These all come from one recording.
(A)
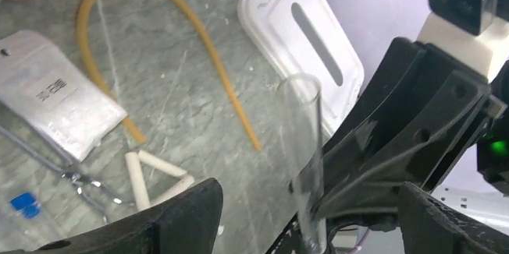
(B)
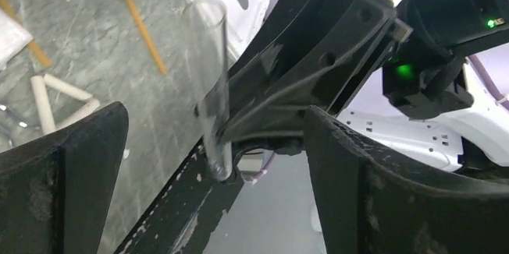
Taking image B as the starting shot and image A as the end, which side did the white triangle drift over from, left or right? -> left
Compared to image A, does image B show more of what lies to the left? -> no
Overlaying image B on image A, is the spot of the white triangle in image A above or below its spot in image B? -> below
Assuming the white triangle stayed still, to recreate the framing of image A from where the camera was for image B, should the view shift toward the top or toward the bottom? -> toward the top
